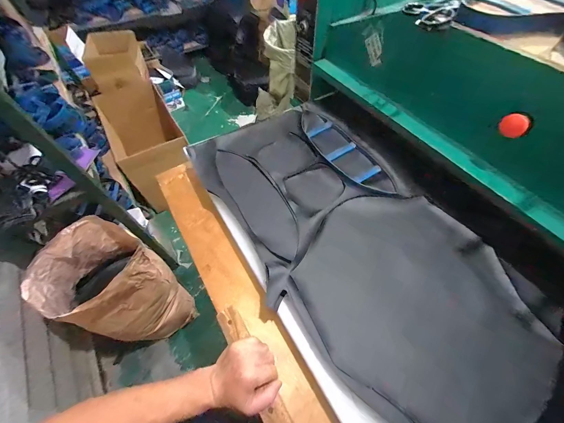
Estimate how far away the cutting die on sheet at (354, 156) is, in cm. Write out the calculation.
Opposite edges: (301, 117), (395, 194)
Real size ≈ 31.8 cm
Apparent size = √((395 − 301)² + (194 − 117)²) = 122 px
Focal length ≈ 250 px
Depth = focal length × real size ÷ apparent size = 250 × 31.8 ÷ 122 = 65.2 cm
